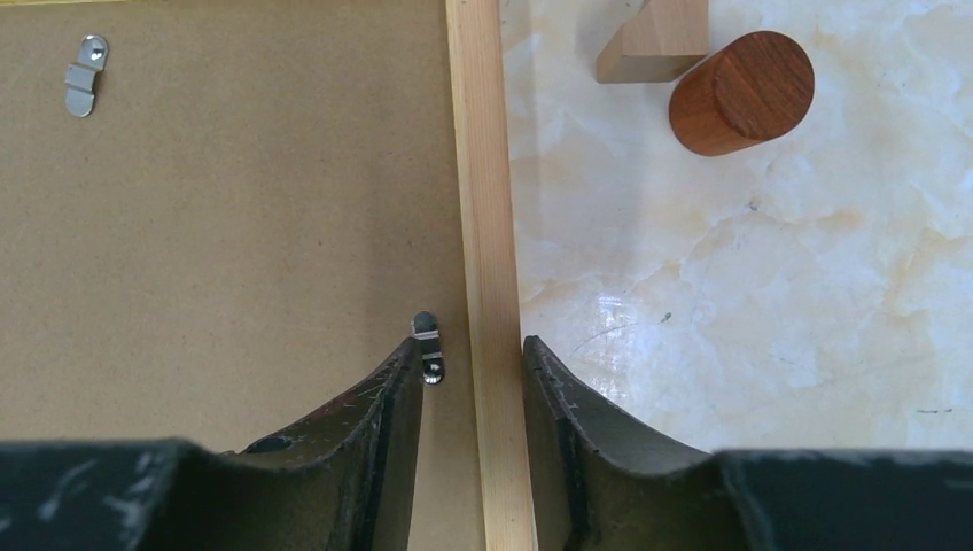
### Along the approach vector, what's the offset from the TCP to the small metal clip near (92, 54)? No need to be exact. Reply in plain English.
Approx. 0.07 meters.

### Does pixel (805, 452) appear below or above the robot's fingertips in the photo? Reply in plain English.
In the photo, pixel (805, 452) is below the robot's fingertips.

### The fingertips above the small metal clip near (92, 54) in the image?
No.

